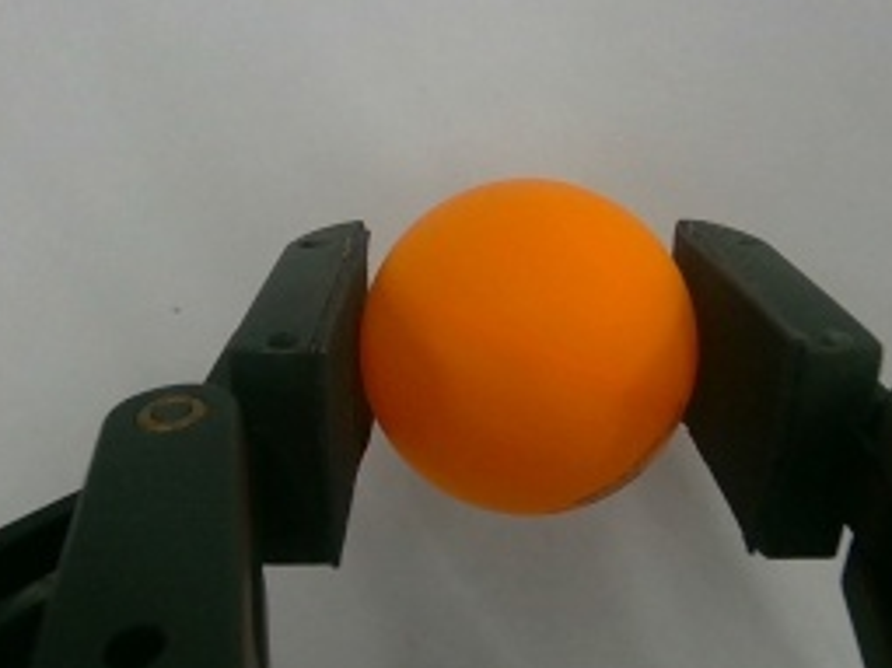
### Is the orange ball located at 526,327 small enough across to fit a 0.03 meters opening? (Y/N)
N

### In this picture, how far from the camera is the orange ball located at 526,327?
Approx. 8.7 centimeters

